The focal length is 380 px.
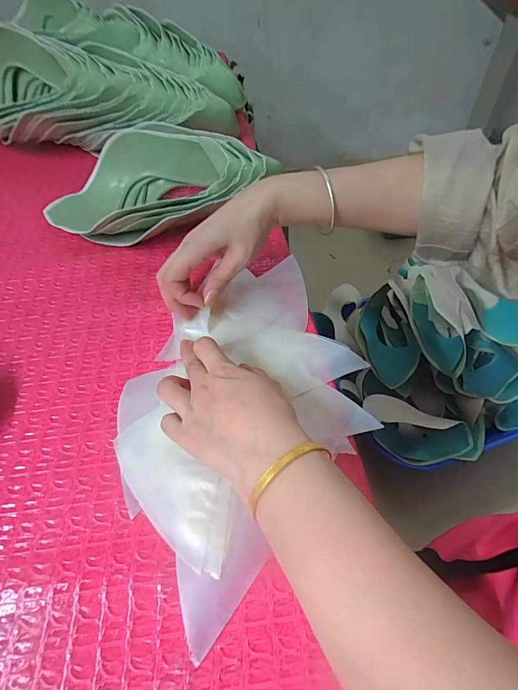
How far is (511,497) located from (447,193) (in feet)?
3.408

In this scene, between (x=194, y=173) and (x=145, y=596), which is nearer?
(x=145, y=596)

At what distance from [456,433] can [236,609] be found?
789mm

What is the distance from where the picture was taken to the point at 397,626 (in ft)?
0.427

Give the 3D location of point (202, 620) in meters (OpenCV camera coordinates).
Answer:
(-0.032, 0.159, 0.217)

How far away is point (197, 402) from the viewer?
0.259 metres

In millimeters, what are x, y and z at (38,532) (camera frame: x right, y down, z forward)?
(-147, 125, 251)

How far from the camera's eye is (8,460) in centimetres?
28.3

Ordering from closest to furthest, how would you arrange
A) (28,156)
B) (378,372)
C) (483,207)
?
(483,207) → (28,156) → (378,372)

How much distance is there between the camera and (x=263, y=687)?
7.86 inches

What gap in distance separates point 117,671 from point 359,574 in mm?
159

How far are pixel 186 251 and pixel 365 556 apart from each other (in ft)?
0.801

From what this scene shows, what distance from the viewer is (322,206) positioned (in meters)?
0.321

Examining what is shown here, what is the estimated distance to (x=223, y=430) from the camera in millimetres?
229

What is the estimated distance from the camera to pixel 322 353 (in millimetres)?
332

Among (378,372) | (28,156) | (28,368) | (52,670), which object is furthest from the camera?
(378,372)

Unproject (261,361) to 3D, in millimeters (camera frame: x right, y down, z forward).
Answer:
(2, 14, 324)

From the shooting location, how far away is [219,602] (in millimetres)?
221

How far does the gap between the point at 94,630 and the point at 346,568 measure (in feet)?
0.545

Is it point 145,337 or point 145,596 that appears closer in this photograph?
point 145,596

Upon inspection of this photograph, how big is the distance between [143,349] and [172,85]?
0.407 m

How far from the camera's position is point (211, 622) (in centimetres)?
21.7

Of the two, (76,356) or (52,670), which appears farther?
(76,356)
